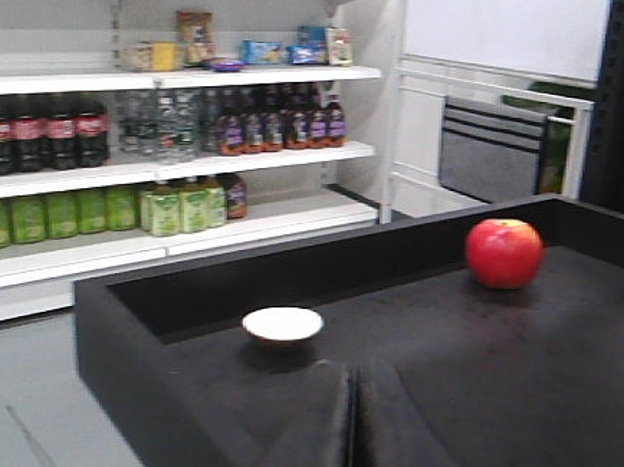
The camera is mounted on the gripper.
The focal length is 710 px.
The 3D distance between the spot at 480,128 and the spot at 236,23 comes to 1.16 metres.
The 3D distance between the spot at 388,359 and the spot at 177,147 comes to 1.93 metres.
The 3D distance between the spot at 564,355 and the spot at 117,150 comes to 2.21 metres.
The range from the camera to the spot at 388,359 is 0.73 metres.
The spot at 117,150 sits 2.67 metres from the camera.
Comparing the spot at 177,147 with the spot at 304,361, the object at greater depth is the spot at 177,147.
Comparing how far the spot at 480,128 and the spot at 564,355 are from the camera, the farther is the spot at 480,128.
